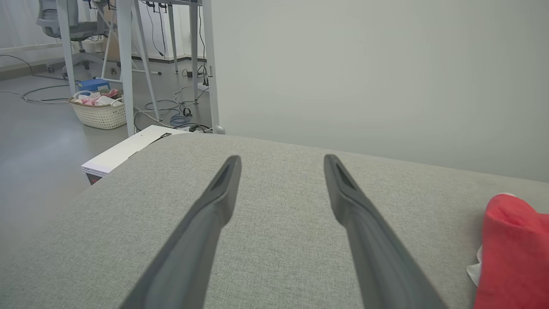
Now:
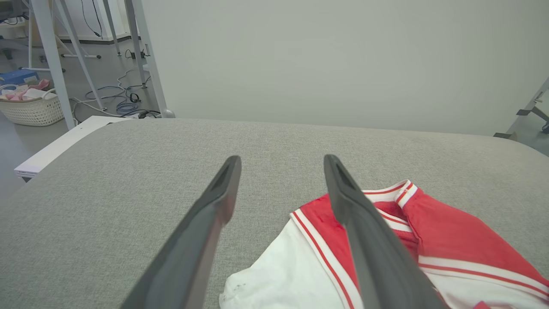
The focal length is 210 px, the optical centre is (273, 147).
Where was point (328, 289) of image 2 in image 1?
out of view
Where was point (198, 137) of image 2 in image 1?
[254, 157]
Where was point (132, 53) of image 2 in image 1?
[188, 72]
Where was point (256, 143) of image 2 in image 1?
[311, 168]
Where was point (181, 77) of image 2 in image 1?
[236, 98]
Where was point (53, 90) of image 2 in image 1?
[120, 99]
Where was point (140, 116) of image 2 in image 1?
[190, 129]
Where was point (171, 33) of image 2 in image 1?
[234, 58]
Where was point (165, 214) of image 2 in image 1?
[226, 230]
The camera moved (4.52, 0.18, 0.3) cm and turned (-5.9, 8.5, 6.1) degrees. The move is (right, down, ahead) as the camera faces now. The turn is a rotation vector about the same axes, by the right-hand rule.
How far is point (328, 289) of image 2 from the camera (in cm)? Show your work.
Same point in image 1: out of view, so can't triangulate
Depth ≈ 19.7 cm
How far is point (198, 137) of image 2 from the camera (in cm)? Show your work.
Same point in image 1: (254, 157)
Lens distortion: small
Without the rotation = (254, 157) rotated by (5.9, -8.5, -6.1) degrees = (222, 139)
Parallax in x = 222 - 198 = 24 px
Pixels from centre = 222 - 273 = -51 px
Depth = (focal length · move right - pixels from centre · move ahead) / parallax = (210 · 4.52 - (-51) · 0.3) / 24 = (949.2 - (-15.3)) / 24 = 964.5 / 24 = 40.2 cm
